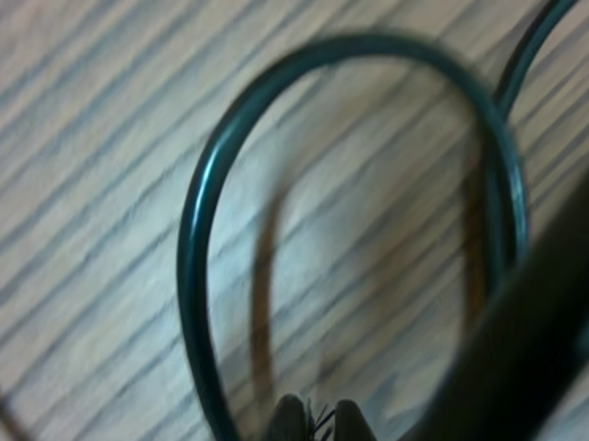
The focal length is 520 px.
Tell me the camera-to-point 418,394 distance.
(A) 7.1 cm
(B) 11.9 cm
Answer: B
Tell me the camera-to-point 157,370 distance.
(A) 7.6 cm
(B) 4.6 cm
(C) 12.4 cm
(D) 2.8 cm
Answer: C
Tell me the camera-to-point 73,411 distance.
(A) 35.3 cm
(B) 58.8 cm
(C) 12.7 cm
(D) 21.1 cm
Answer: C
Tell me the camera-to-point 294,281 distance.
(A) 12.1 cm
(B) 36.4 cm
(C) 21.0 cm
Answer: A
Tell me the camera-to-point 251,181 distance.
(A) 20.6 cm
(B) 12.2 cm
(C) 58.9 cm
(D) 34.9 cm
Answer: B
